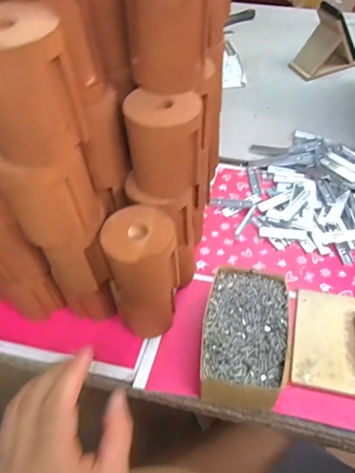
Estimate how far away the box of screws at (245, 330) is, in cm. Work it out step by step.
Edge pixels: (251, 270), (241, 410)
Physical size: about 19.3 cm
Apparent size = sqrt((251 - 241)^2 + (410 - 270)^2) = 140 px
Focal length: about 380 px
Depth = focal length * physical size / apparent size = 380 * 19.3 / 140 = 52.4 cm
